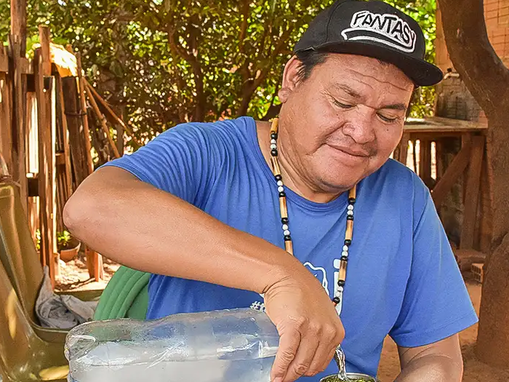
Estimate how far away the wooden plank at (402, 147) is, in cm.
904.7
